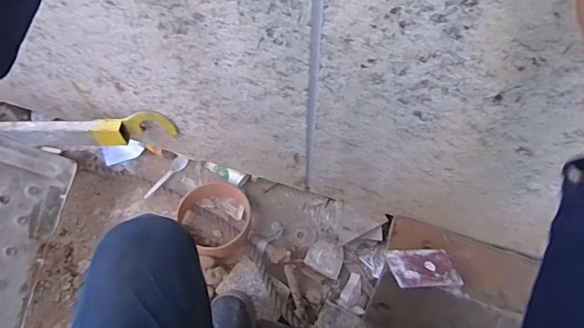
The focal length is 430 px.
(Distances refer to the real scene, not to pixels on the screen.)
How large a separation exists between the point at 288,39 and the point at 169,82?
26.7 centimetres

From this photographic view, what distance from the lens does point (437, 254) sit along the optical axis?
0.80 meters

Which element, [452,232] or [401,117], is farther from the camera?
[452,232]

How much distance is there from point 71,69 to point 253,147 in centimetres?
35.6

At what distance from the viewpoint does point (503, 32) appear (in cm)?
41.7

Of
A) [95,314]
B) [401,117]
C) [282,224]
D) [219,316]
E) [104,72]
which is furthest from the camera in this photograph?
[282,224]

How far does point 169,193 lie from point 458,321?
26.72 inches

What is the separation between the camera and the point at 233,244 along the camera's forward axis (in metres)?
0.94

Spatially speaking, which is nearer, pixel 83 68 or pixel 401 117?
pixel 401 117

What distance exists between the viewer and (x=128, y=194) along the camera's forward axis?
103.9 cm

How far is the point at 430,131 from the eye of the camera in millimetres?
596

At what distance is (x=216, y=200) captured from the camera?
1.03 m

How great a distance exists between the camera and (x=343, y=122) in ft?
2.12

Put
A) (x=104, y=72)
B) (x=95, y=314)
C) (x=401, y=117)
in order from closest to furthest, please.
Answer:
(x=95, y=314), (x=401, y=117), (x=104, y=72)

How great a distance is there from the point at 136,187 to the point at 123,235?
1.857 feet

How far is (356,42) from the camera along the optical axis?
49.3cm

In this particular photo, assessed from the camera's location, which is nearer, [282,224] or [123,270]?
[123,270]

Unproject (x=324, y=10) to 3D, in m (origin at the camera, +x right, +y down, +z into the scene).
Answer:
(0.035, -0.165, 0.464)

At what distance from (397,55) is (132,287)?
0.40 meters

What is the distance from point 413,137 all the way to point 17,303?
72.9cm

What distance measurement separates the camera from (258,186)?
3.414ft

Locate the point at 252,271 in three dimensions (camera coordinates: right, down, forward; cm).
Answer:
(-8.4, 22.7, 91.5)

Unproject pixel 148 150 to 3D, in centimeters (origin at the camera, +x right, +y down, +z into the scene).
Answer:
(-35.4, -3.4, 106.8)
